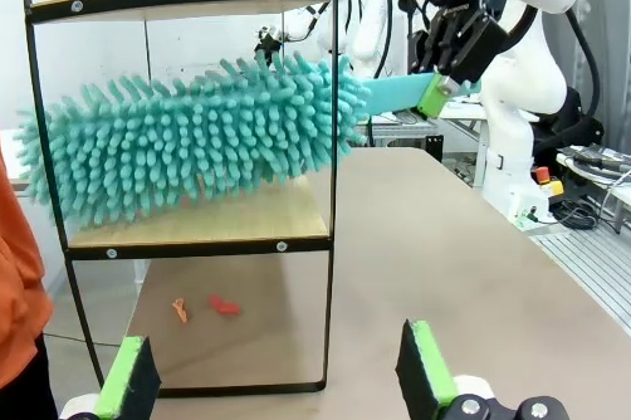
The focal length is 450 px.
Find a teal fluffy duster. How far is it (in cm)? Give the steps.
Pixel: (143, 146)
Endpoints: (53, 160), (331, 115)
Apparent size = sqrt((331 - 53)^2 + (160 - 115)^2) = 282 px
Actual size ≈ 20.3 cm
Distance from the camera = focal length * actual size / apparent size = 450 * 20.3 / 282 = 32.4 cm
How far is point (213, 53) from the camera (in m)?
3.272
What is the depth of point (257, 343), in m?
0.463
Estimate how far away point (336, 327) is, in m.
0.480
